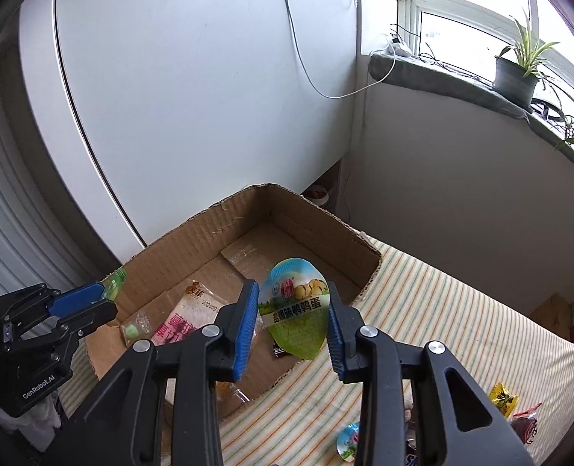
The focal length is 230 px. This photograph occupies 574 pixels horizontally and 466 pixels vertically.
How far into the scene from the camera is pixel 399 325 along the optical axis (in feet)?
0.661

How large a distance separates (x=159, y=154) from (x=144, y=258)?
0.396 ft

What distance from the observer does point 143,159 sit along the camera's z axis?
0.215 m

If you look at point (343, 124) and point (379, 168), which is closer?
point (343, 124)

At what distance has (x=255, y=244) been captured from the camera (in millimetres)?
277

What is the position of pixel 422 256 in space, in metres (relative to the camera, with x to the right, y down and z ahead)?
(0.478, 0.083, 0.716)

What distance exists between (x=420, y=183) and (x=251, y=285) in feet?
2.104

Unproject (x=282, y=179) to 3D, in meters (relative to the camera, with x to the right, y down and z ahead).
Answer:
(-0.010, -0.109, 0.468)

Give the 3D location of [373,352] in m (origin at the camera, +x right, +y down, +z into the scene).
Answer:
(0.029, 0.041, 0.067)

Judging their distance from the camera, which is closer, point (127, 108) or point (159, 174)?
point (127, 108)

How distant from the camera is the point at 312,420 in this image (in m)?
0.149

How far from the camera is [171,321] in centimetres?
17.6

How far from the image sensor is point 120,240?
22.2 centimetres

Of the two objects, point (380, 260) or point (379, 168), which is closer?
point (380, 260)

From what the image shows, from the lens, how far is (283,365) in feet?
0.604

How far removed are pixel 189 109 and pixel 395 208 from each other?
2.160ft

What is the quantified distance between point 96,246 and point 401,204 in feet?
2.596

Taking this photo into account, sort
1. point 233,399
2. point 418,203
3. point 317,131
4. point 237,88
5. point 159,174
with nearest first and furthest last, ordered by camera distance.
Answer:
point 233,399, point 159,174, point 237,88, point 317,131, point 418,203

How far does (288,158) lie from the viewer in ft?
1.477

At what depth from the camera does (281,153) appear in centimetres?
42.6

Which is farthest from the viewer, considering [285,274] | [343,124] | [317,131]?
[343,124]

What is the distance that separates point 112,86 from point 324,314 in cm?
26.2

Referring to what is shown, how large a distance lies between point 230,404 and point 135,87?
314 mm
